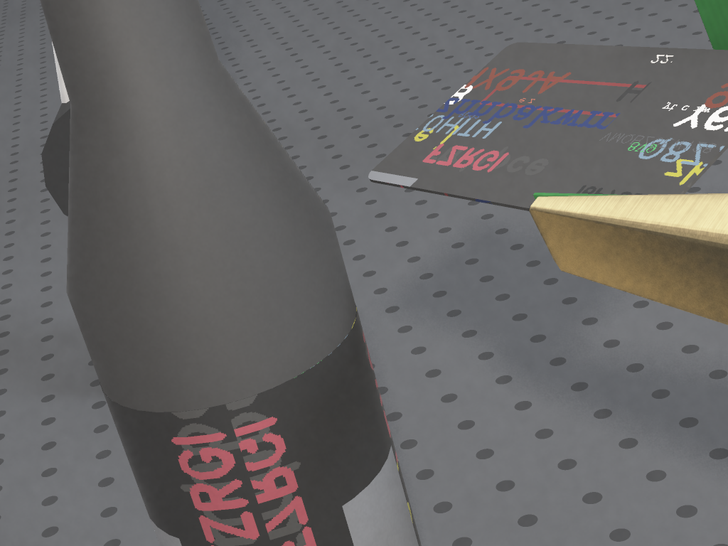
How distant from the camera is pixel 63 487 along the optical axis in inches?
19.39

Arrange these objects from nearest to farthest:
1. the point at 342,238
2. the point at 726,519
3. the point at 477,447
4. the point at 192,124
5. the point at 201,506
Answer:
1. the point at 192,124
2. the point at 201,506
3. the point at 726,519
4. the point at 477,447
5. the point at 342,238

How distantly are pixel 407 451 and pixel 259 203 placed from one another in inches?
8.14

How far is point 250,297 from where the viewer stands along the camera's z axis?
26.7cm

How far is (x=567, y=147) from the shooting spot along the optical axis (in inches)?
10.72

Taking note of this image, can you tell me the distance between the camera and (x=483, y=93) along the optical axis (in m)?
0.310

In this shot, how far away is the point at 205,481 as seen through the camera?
11.10 inches

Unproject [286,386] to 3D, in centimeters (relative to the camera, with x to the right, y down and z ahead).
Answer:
(-1.6, 2.4, 27.6)

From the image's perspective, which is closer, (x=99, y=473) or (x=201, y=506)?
(x=201, y=506)

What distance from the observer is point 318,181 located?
0.727 meters

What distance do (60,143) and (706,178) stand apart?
0.954 feet

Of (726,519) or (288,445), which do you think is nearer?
(288,445)

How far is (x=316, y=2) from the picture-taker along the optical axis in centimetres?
113.8

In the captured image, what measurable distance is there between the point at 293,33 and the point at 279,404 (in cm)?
81.1

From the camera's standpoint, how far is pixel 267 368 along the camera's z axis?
273mm

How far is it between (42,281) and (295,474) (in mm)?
437

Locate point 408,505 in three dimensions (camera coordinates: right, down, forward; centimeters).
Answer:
(1.1, 5.6, 31.7)

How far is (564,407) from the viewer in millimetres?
459

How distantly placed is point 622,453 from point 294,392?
0.181 m

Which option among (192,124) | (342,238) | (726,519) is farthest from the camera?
(342,238)

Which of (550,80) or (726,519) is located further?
(726,519)

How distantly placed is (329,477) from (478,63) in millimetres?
603

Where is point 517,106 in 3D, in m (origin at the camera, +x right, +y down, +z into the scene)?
(0.034, -0.037, 0.296)
